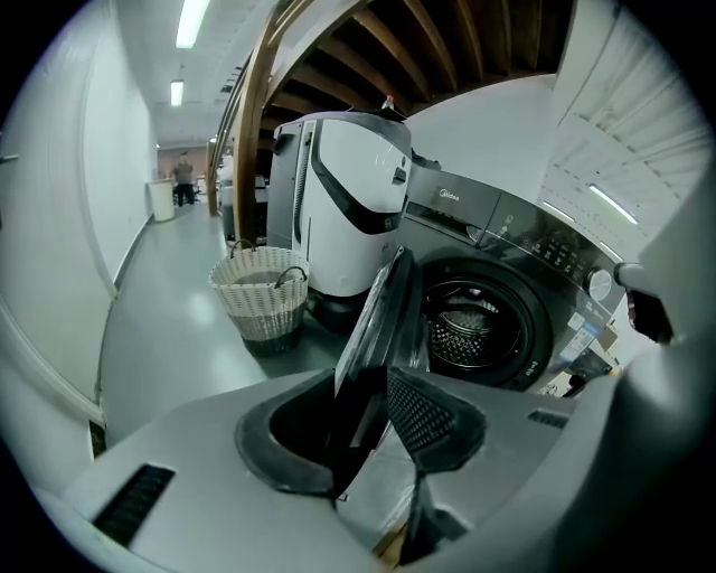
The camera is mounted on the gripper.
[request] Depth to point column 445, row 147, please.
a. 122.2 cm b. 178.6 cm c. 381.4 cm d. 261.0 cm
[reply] a
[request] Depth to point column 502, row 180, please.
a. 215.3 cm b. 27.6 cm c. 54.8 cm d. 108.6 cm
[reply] d
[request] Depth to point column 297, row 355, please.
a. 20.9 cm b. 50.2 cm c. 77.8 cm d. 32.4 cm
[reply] c
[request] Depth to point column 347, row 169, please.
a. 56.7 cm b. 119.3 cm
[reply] a
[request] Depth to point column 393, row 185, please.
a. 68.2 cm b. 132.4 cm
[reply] a
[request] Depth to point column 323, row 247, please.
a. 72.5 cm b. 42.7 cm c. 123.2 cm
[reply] a
